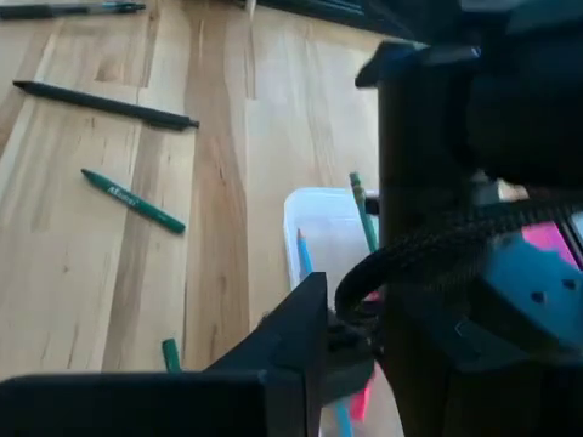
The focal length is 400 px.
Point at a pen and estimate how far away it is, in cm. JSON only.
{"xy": [137, 204], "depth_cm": 28.6}
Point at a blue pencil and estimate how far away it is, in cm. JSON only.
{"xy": [343, 412], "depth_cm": 25.5}
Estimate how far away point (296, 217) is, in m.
0.326
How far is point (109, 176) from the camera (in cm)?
29.6
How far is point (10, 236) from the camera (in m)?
0.251
